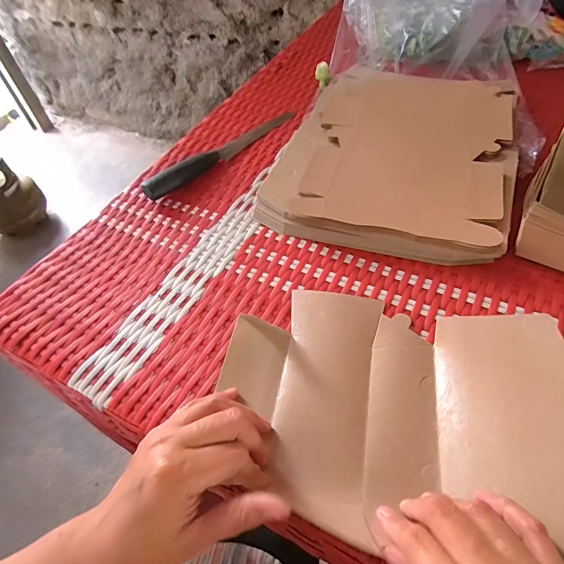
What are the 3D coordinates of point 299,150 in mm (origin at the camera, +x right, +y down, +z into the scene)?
(21, -159, 469)

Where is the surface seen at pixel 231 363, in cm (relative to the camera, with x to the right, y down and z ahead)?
(-4.2, 6.7, 31.8)

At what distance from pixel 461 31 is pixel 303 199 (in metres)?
0.424

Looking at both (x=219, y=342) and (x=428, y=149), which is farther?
(x=428, y=149)

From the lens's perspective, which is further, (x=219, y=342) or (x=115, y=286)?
(x=115, y=286)

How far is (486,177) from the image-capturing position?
15.76 inches

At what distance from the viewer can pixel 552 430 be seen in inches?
9.82

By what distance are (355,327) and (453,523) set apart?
16.7 cm

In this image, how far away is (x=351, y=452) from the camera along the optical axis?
0.275 meters

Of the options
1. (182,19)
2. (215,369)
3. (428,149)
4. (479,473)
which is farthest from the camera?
(182,19)

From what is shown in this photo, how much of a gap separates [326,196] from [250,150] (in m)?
0.169

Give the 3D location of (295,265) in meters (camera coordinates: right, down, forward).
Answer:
(0.014, -0.017, 0.392)

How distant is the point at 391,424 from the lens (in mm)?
285

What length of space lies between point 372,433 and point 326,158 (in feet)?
0.994

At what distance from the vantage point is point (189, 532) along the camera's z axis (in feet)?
0.701

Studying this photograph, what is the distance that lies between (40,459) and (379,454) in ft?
3.490

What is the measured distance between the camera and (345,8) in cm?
59.7

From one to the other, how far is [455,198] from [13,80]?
255.1 centimetres

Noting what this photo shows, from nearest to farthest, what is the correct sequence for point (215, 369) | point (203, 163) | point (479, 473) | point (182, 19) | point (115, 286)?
point (479, 473), point (215, 369), point (115, 286), point (203, 163), point (182, 19)

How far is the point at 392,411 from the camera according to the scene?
0.291m

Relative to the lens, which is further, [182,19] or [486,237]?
[182,19]

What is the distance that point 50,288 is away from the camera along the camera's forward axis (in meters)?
0.390

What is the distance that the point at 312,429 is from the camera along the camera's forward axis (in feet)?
0.938
